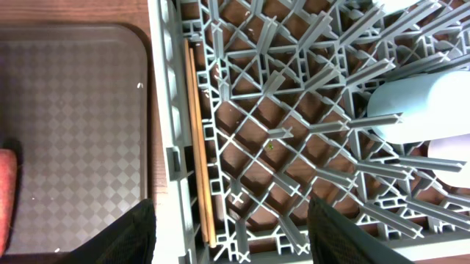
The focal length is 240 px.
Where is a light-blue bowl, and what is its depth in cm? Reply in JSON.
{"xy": [418, 110], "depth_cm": 21.9}
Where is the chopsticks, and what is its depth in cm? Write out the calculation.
Position in the image: (198, 147)
Opposite edges: (190, 47), (210, 246)
Apparent size = √((210 - 190)² + (246 - 47)²) = 200 px
Real size ≈ 24.1 cm
Depth = focal length · real size / apparent size = 240 · 24.1 / 200 = 28.9 cm
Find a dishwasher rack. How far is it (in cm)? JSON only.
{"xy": [169, 110], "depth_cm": 21.1}
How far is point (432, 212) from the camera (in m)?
0.261
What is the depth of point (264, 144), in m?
0.292
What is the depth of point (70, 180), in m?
0.298
